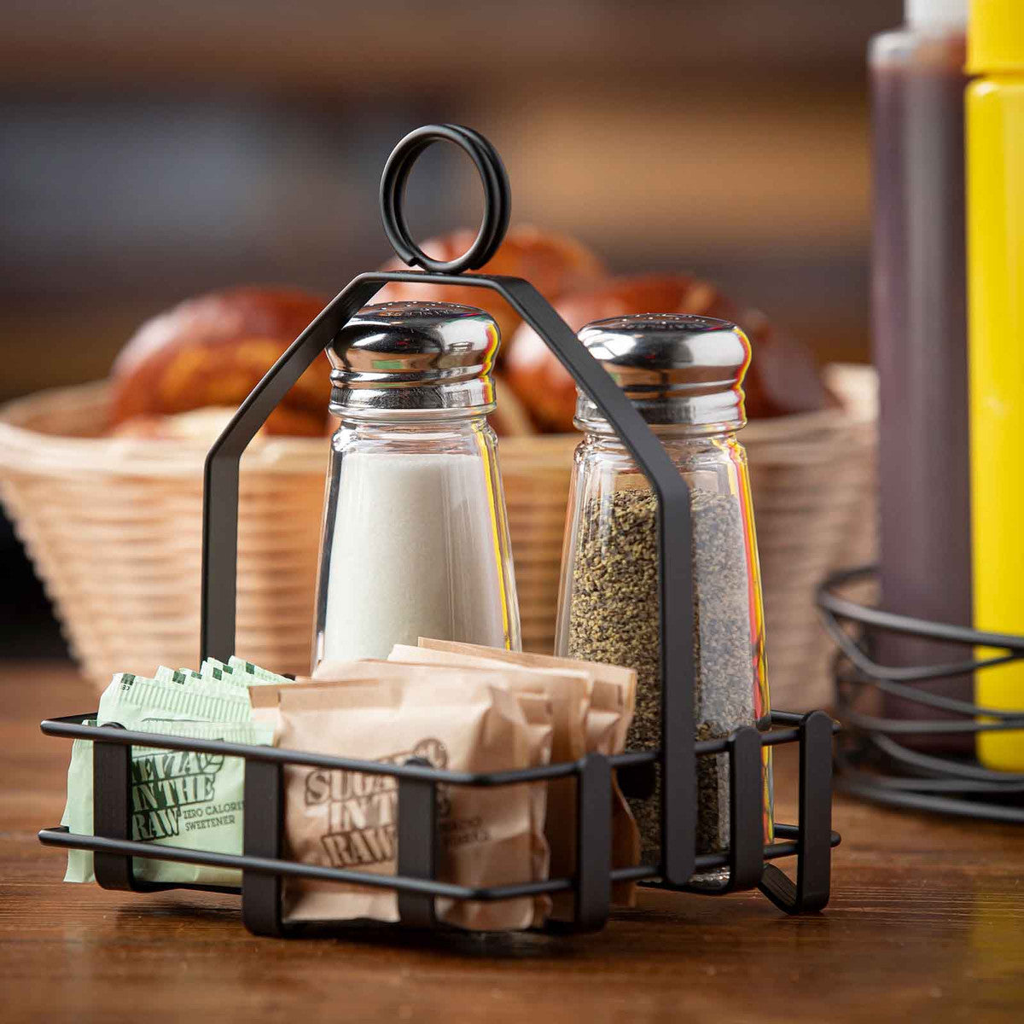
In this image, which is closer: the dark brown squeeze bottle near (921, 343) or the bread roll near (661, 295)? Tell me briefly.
The dark brown squeeze bottle, I think.
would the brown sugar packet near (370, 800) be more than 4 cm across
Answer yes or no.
yes
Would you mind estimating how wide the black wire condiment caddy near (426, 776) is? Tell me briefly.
About 14.2 cm across.
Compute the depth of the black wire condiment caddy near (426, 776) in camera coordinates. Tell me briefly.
Roughly 41.1 cm from the viewpoint.
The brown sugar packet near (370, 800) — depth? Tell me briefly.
42.3 cm or so.
